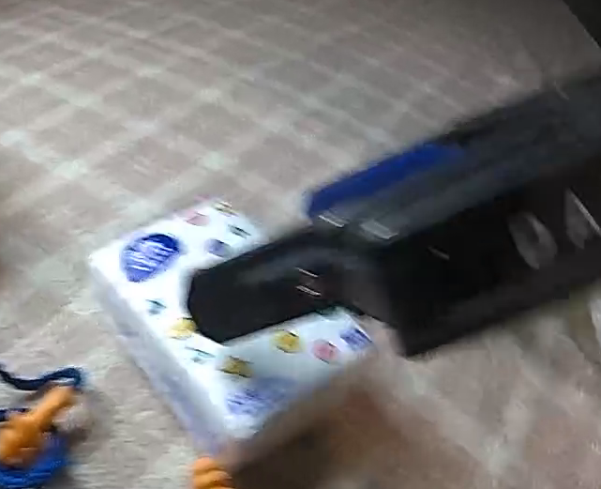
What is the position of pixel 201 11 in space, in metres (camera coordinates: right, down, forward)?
(-0.061, -0.174, 0.402)

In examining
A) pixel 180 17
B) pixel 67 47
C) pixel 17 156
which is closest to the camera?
pixel 17 156

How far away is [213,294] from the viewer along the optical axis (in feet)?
0.422

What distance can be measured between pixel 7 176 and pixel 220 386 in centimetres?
14.6

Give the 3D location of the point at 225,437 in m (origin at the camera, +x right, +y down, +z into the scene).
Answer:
(-0.018, 0.047, 0.135)

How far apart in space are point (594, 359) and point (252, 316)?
187 mm

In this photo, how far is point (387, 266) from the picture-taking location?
0.084 m

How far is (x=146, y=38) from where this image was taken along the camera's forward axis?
34.8cm

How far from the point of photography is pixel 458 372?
206mm

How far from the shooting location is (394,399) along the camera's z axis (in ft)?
0.618

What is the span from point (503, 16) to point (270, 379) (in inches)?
26.15

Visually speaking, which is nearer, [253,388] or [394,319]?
[394,319]

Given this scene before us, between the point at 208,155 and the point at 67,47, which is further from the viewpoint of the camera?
the point at 67,47

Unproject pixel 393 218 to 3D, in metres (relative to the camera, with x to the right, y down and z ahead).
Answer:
(0.014, -0.004, 0.087)

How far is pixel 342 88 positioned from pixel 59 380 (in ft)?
0.844

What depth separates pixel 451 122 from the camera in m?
0.359

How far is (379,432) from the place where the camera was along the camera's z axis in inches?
6.96

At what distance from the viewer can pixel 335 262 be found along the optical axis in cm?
10.8

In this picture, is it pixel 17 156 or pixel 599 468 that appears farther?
pixel 17 156

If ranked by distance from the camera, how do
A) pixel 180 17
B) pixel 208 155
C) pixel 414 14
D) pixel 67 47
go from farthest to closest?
pixel 414 14 > pixel 180 17 > pixel 67 47 > pixel 208 155

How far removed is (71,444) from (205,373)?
45 millimetres

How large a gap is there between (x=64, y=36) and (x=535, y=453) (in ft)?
1.121

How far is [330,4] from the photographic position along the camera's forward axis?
48.1 centimetres
